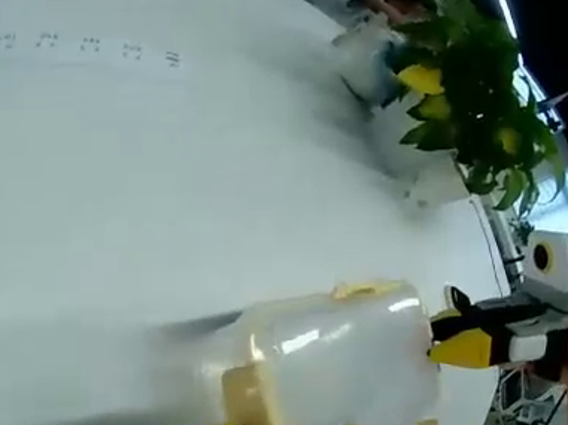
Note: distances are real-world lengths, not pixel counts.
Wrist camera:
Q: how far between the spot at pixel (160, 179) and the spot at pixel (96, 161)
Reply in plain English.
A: The Euclidean distance from the spot at pixel (160, 179) to the spot at pixel (96, 161) measures 49 mm.
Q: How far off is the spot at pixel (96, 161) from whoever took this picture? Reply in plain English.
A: As far as I can tell, the spot at pixel (96, 161) is 181 mm from the camera.
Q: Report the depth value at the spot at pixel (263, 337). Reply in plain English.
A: As far as I can tell, the spot at pixel (263, 337) is 111 mm from the camera.
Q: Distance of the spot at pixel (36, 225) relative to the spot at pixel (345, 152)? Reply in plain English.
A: The spot at pixel (345, 152) and the spot at pixel (36, 225) sit about 374 mm from each other.
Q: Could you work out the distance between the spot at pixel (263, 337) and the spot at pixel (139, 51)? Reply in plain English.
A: The spot at pixel (263, 337) and the spot at pixel (139, 51) are 282 mm apart.
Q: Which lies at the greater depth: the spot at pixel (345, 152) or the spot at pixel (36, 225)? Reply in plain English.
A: Of the two, the spot at pixel (345, 152) and the spot at pixel (36, 225), the farther is the spot at pixel (345, 152).
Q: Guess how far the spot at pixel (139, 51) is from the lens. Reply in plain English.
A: The range from the camera to the spot at pixel (139, 51) is 252 mm.
